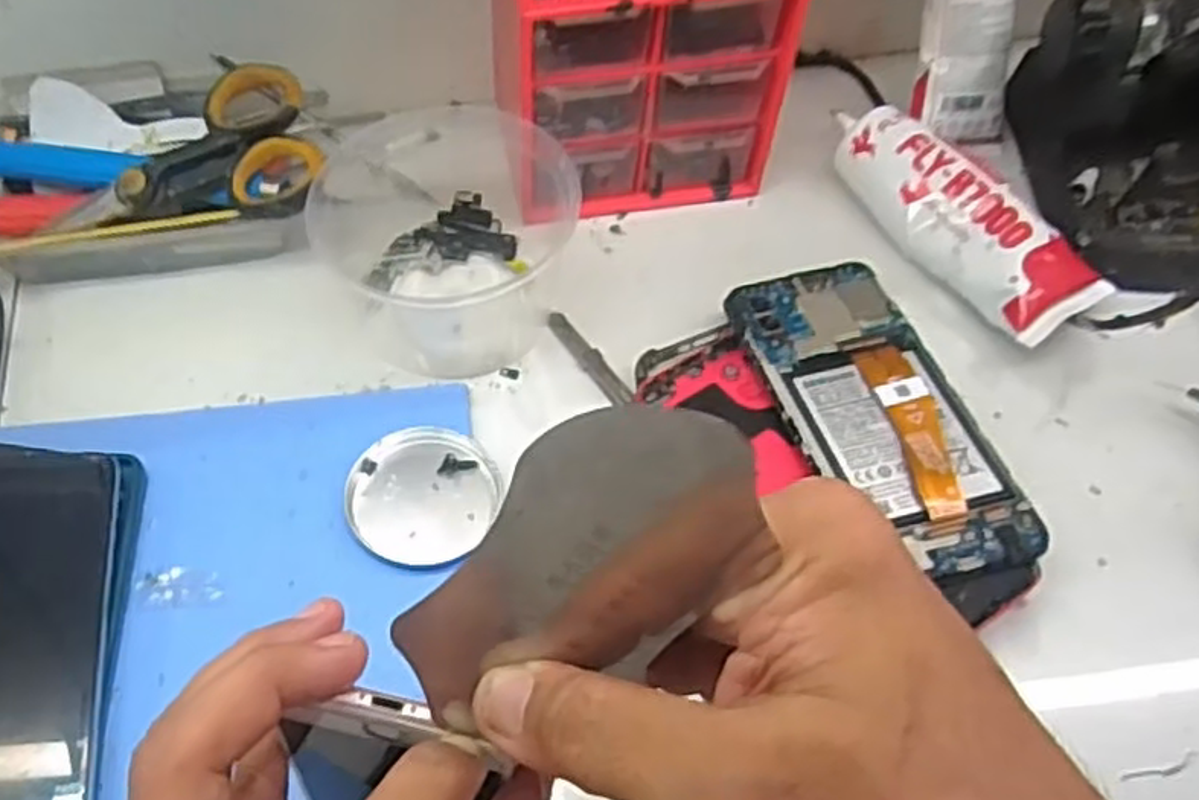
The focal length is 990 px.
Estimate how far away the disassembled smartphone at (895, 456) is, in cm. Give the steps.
Edge pixels: (781, 277), (1005, 608)
Physical span across the line of sight ≈ 16.7 cm
Span in pixels = √((1005 − 781)² + (608 − 277)²) = 400 px
Distance from the camera = focal length × physical span / span in pixels = 990 × 16.7 / 400 = 41.3 cm
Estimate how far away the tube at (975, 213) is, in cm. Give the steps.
Edge pixels: (835, 115), (1083, 314)
Physical span across the line of sight ≈ 15.1 cm
Span in pixels = √((1083 − 835)² + (314 − 115)²) = 318 px
Distance from the camera = focal length × physical span / span in pixels = 990 × 15.1 / 318 = 47.0 cm
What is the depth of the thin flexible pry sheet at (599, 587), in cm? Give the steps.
Edge pixels: (702, 412), (459, 730)
Physical span across the line of sight ≈ 8.3 cm
Span in pixels = √((702 − 459)² + (730 − 412)²) = 400 px
Distance from the camera = focal length × physical span / span in pixels = 990 × 8.3 / 400 = 20.5 cm
